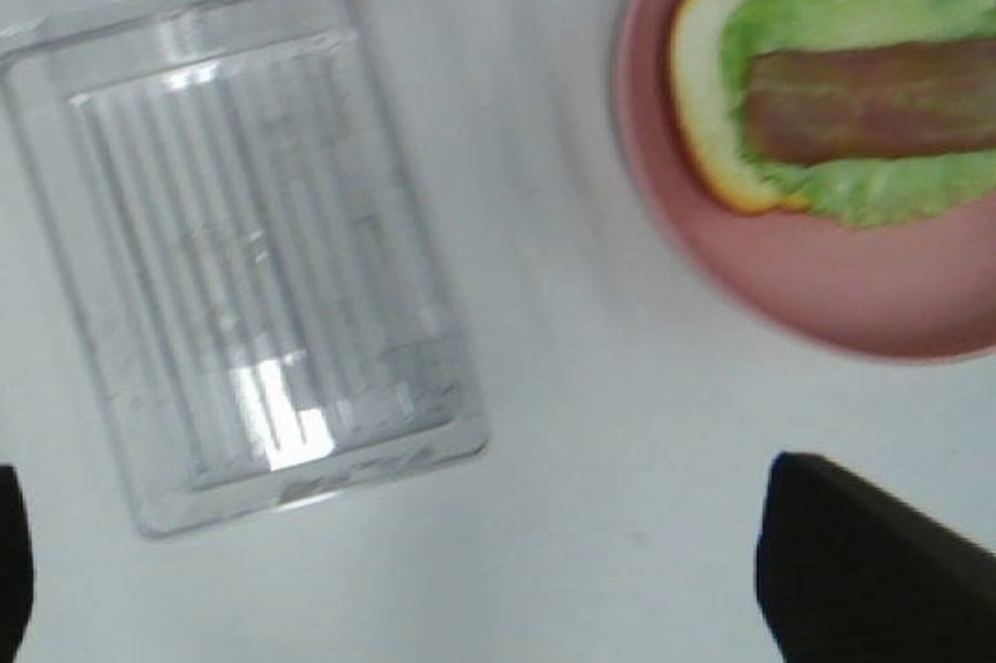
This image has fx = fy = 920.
Horizontally, the plate near [907, 290] is offset from the gripper to the right.
For the fingertips to be even with the plate near [907, 290], the arm must advance 9.8 inches.
